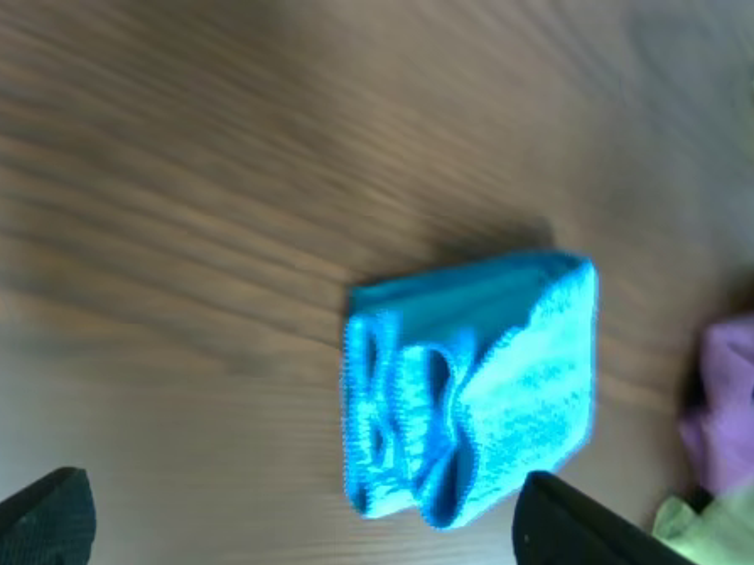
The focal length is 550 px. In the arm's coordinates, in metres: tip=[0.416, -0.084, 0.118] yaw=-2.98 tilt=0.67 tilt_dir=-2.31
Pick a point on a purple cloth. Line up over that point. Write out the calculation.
Purple cloth: pixel (739, 432)
Spot straight below the gripper: (117, 377)
Error right in the image: about 0.417 m
Error up in the image: about -0.071 m
Image right, in the arm's axes = (cos(yaw), sin(yaw)) = (cos(-2.98), sin(-2.98)) = (-0.987, -0.161)
Image up, in the arm's axes = (-sin(yaw), cos(yaw)) = (0.161, -0.987)
Move = error right * image right + error up * image up = 0.417 * (-0.987, -0.161) + (-0.071) * (0.161, -0.987) = (-0.423, 0.003) m
Target = tip + move = (0.416, -0.084) + (-0.423, 0.003) = (-0.007, -0.081) m
Distance to move = sqrt((-0.423)^2 + 0.003^2) = 0.423 m
Lined up already (within 0.02 m)? 0.423 >= 0.02, so no
